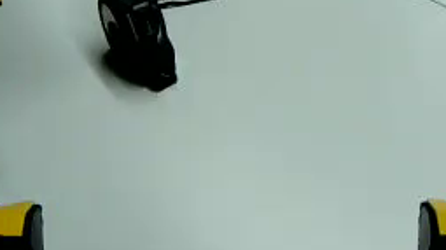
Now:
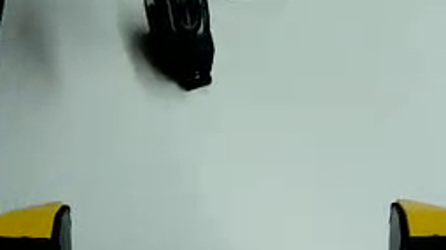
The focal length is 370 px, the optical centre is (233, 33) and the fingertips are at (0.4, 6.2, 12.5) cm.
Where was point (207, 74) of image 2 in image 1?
[172, 74]
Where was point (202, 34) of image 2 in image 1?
[160, 40]
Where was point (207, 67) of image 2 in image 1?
[171, 68]
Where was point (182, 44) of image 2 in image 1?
[145, 52]
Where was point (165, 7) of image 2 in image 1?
[126, 21]
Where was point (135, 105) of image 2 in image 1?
[110, 114]
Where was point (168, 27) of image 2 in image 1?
[131, 37]
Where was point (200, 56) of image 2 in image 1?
[163, 60]
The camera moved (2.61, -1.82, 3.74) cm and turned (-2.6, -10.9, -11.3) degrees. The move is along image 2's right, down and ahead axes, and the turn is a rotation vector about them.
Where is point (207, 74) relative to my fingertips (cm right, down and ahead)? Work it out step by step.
Same point in image 1: (172, 74)
Lens distortion: small
Corrected for the turn = (172, 74) rotated by (2.6, 10.9, 11.3) degrees = (238, 51)
Shift in x = 238 - 207 = 31 px
Pixels from centre = 238 - 233 = 5 px
Depth = (focal length · move right - pixels from centre · move ahead) / shift = (370 · 2.61 - 5 · 3.74) / 31 = (965.7 - 18.7) / 31 = 947 / 31 = 30.5 cm
Right of the camera = (x - centre x) · depth / focal length = (207 - 233) · 30.5 / 370 = -2.1 cm
Down from the camera = (y - centre y) · depth / focal length = (74 - 33) · 30.5 / 370 = 3.4 cm
From the fingertips = (right, down, depth) - fingertips = (-2.1, 3.4, 30.5) - (0.4, 6.2, 12.5) = (-2.5, -2.8, 18.0) cm
Would the fingertips close on that exact spot? no
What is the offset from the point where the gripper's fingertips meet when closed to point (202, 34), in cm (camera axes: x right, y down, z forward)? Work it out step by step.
Same point in image 1: (160, 40)
Lens distortion: small
Corrected for the turn = (160, 40) rotated by (2.6, 10.9, 11.3) degrees = (233, 16)
Shift in x = 233 - 202 = 31 px
Pixels from centre = 233 - 233 = 0 px
Depth = (focal length · move right - pixels from centre · move ahead) / shift = (370 · 2.61 - 0 · 3.74) / 31 = (965.7 - 0) / 31 = 965.7 / 31 = 31.2 cm
Right of the camera = (x - centre x) · depth / focal length = (202 - 233) · 31.2 / 370 = -2.6 cm
Down from the camera = (y - centre y) · depth / focal length = (34 - 33) · 31.2 / 370 = 0.1 cm
From the fingertips = (right, down, depth) - fingertips = (-2.6, 0.1, 31.2) - (0.4, 6.2, 12.5) = (-3.0, -6.1, 18.7) cm
Would the fingertips close on that exact spot? no
